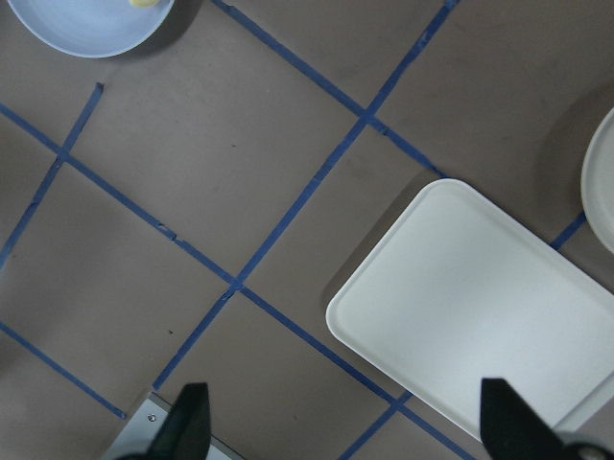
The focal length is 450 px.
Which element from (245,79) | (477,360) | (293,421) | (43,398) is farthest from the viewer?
(43,398)

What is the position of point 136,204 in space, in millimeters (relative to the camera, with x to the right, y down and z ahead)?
(-195, -29, 507)

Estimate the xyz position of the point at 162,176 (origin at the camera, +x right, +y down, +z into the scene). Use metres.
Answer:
(-0.163, -0.059, 0.496)

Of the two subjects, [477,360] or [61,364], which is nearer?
[477,360]

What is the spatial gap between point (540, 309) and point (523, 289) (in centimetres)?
2.9

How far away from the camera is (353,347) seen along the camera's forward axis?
20.03 inches

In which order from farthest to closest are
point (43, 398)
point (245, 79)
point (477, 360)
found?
point (43, 398) → point (477, 360) → point (245, 79)

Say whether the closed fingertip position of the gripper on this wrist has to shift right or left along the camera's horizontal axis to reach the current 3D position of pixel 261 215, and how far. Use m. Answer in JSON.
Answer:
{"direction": "left", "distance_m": 0.064}

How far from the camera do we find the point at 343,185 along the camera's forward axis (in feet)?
1.556

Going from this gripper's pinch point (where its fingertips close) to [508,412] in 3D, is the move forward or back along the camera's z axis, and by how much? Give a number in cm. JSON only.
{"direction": "back", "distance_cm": 3.7}

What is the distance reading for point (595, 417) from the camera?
1.633 feet

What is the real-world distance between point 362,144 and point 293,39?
12.5cm

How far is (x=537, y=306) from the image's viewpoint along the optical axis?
0.477 m

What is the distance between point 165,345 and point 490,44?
0.487m

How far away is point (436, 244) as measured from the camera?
475 mm

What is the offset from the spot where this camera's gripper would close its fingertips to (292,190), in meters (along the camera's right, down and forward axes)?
(-0.030, -0.101, 0.322)

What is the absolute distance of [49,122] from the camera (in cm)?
49.7

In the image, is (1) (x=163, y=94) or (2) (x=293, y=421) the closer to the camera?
(1) (x=163, y=94)

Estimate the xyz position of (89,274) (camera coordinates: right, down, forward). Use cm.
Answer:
(-26.3, 5.3, 53.4)

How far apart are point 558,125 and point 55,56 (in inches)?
20.79

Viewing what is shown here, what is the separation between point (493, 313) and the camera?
1.591 ft

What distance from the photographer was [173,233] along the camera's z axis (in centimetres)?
50.9

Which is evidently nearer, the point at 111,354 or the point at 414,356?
the point at 414,356

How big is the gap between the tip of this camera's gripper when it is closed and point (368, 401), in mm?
399

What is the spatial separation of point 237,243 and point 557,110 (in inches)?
14.01

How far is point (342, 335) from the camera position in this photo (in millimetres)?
509

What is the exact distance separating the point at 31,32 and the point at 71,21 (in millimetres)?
54
